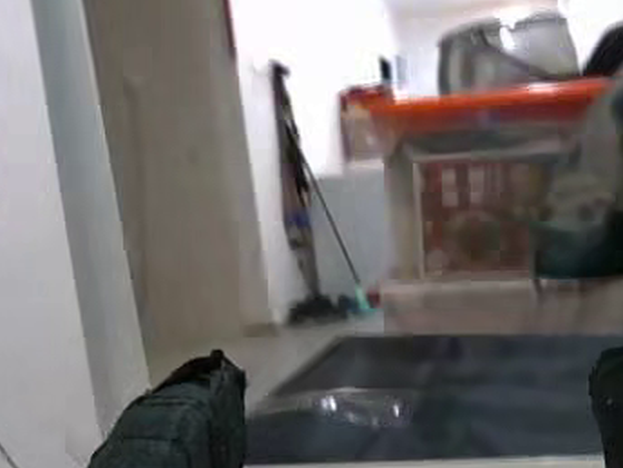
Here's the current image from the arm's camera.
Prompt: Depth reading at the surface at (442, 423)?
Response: 59.9 centimetres

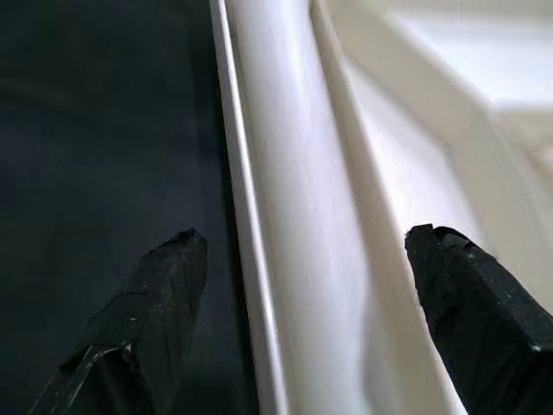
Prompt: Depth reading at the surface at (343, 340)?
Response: 10.7 centimetres

